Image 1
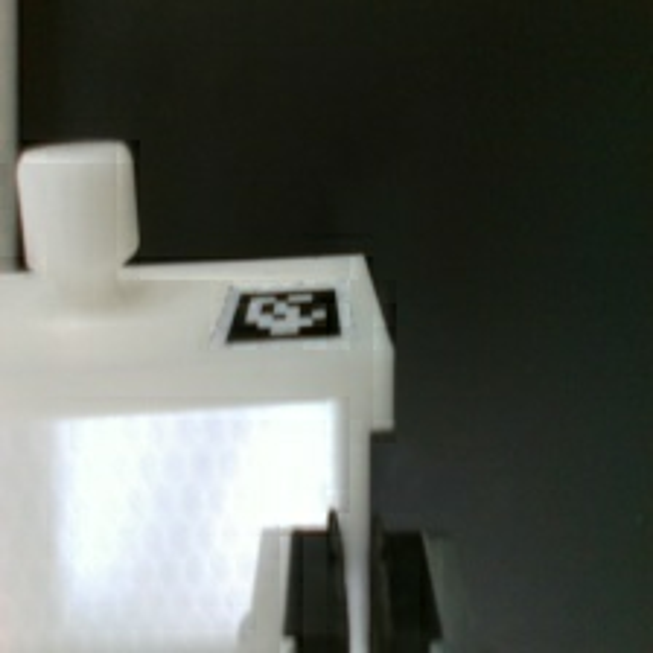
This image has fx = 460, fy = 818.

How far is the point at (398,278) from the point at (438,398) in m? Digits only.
0.027
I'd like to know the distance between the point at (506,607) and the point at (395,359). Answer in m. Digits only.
0.062
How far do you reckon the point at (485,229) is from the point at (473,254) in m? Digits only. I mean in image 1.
0.006
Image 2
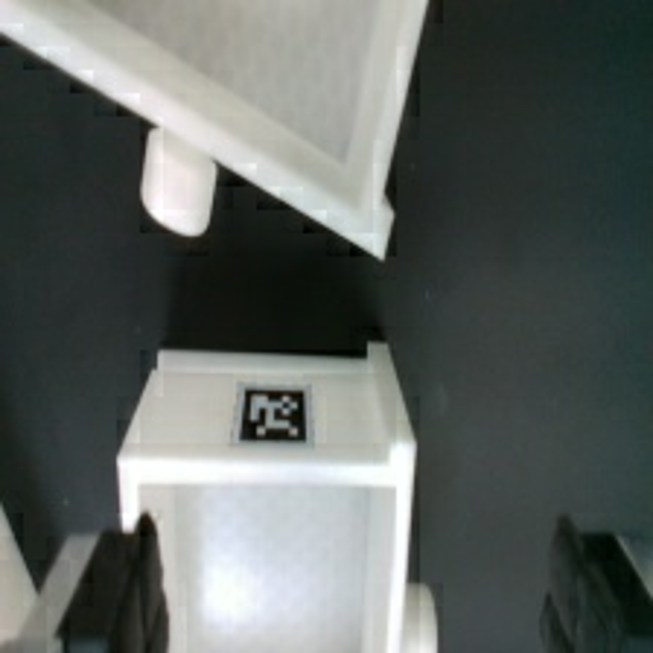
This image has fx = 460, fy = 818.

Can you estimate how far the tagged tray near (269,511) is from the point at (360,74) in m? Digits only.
0.099
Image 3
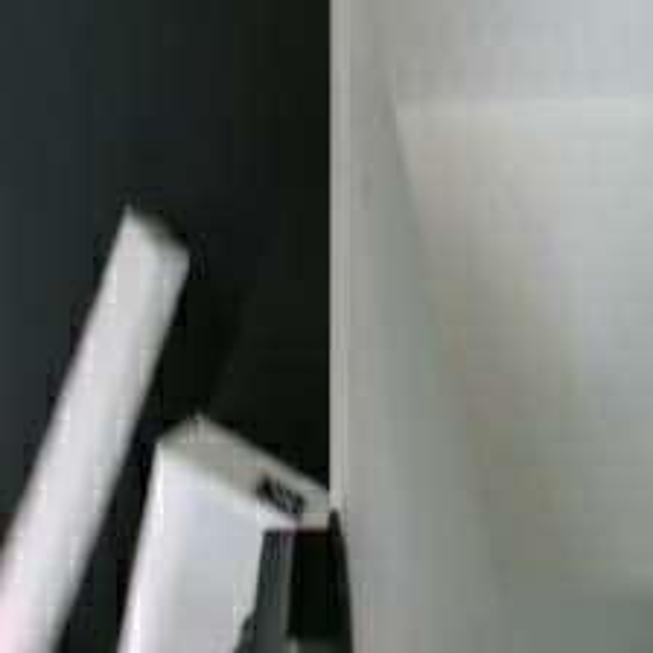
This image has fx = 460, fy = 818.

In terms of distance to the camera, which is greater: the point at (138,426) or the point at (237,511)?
point at (138,426)
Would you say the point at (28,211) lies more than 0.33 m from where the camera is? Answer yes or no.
No
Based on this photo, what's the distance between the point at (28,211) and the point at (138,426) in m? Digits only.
0.092
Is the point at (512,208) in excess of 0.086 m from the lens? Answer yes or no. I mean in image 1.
Yes
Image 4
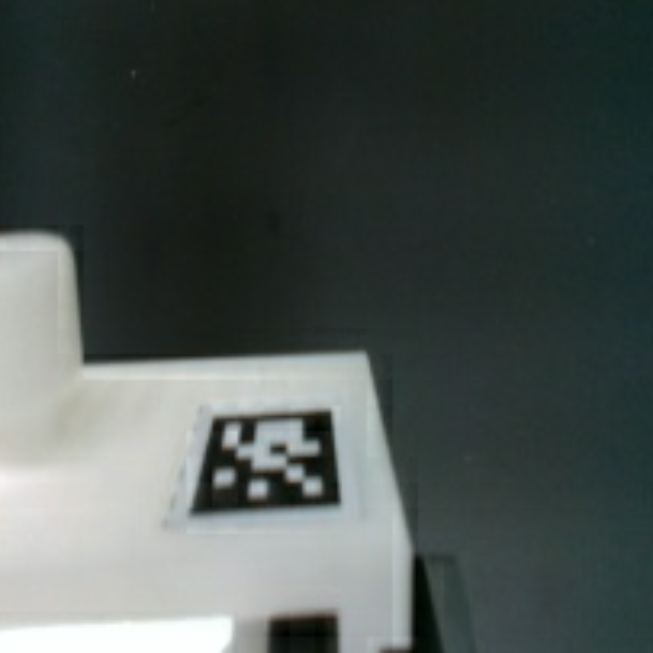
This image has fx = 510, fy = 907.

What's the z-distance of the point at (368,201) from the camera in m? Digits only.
0.169
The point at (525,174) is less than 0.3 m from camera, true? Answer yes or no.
Yes
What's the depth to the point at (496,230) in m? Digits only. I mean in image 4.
0.174
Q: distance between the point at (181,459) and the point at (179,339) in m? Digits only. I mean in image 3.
0.053
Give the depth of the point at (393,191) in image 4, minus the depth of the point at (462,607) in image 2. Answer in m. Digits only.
-0.031
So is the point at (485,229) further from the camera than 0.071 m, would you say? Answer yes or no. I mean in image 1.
Yes
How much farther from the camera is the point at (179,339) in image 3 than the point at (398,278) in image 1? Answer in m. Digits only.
0.094
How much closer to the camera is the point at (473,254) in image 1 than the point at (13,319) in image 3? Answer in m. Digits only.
0.109
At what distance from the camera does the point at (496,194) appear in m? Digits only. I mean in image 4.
0.173
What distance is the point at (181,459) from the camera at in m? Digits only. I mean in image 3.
0.204
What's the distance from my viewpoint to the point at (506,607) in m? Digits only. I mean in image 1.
0.159
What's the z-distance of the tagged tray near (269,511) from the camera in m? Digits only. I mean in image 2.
0.182
